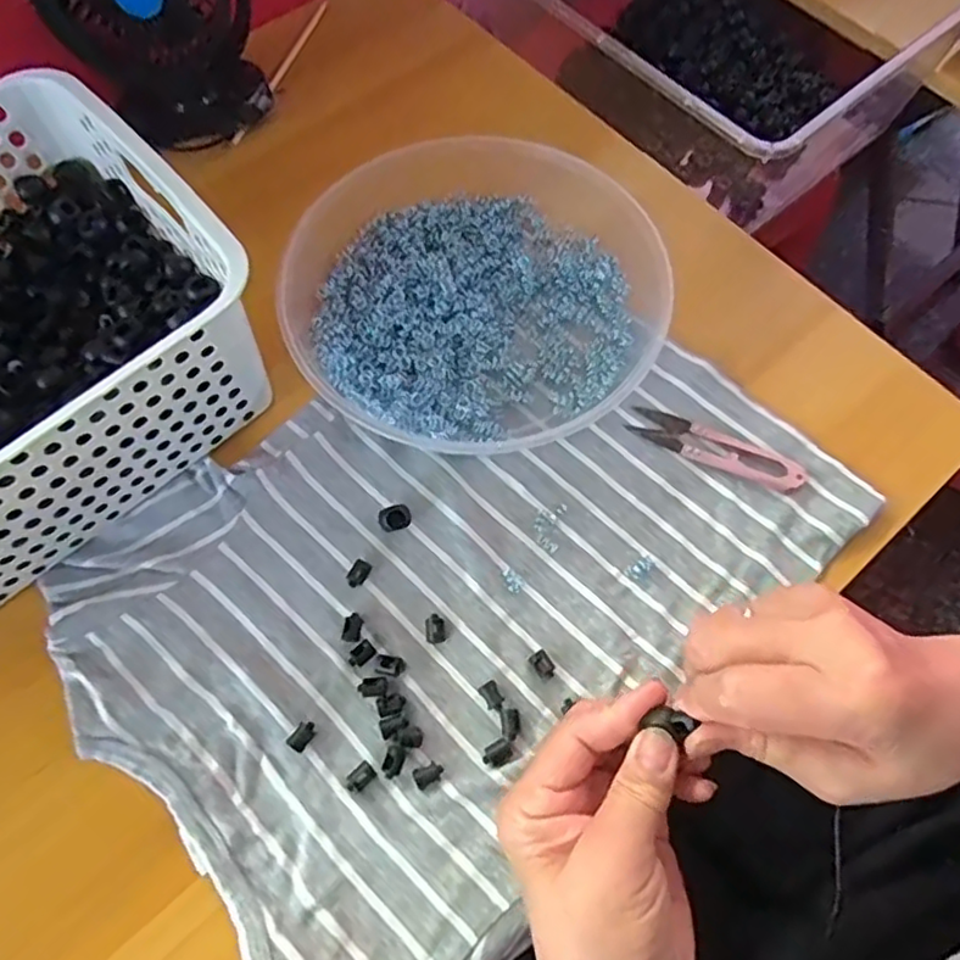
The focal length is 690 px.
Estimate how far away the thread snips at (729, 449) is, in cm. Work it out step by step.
Edges: (634, 412), (808, 477)
True span: about 10.9 cm
Span in pixels = sqrt((808 - 634)^2 + (477 - 412)^2) = 186 px
Depth = focal length * true span / span in pixels = 690 * 10.9 / 186 = 40.4 cm
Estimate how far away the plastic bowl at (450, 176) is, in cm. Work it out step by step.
Edges: (275, 296), (674, 296)
True span: about 24.4 cm
Span in pixels = 674 - 275 = 399 px
Depth = focal length * true span / span in pixels = 690 * 24.4 / 399 = 42.2 cm
